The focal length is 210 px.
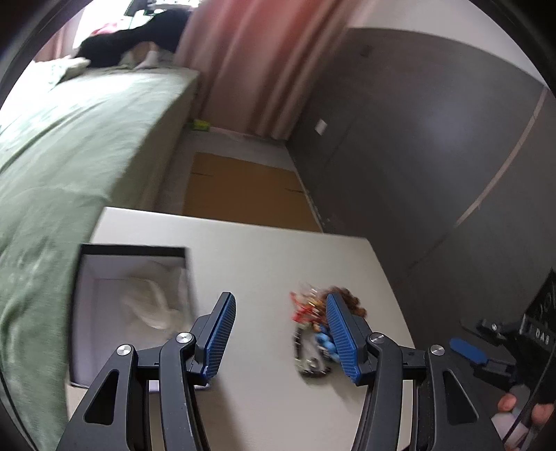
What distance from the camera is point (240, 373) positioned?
0.166 m

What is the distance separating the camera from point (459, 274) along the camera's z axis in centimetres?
44.5

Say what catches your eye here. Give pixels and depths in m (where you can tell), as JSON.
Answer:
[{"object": "green bed", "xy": [70, 146]}, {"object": "white table", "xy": [261, 260], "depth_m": 0.261}, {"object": "black box", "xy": [138, 247], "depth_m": 0.146}, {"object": "clear crumpled pouch", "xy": [152, 306]}, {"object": "dark grey wall", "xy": [417, 156], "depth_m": 0.598}]

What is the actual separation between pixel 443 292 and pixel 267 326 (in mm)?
572

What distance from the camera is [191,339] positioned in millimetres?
72

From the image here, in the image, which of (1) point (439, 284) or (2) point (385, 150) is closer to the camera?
(1) point (439, 284)

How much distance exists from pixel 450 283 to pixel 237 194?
3.135ft

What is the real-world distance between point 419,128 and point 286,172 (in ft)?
2.928

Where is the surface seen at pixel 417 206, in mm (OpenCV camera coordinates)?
(461, -114, 601)

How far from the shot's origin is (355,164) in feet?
2.947

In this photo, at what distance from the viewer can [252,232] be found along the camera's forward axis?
0.935 ft

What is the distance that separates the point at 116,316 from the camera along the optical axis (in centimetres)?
14.3

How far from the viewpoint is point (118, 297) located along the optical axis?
15.4cm

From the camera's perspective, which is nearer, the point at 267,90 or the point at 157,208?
the point at 157,208

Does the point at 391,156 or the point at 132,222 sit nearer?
the point at 132,222

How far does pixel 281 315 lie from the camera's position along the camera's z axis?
224mm

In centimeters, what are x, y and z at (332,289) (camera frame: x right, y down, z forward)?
(6.3, 5.8, 24.3)

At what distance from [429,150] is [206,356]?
0.804m
